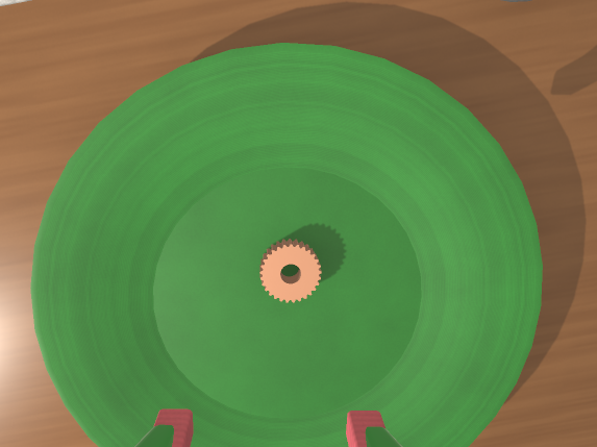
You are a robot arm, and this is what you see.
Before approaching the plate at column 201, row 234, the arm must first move 3.4 cm to the left and 1.9 cm up.
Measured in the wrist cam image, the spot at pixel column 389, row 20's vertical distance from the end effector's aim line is 11.3 cm up.
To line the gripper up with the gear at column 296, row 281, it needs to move 1.2 cm to the right.
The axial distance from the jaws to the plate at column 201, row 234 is 10.9 cm.
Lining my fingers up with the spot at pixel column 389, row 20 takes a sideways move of 5.2 cm to the right.
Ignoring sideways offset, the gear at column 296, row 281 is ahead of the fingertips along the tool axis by 9.9 cm.
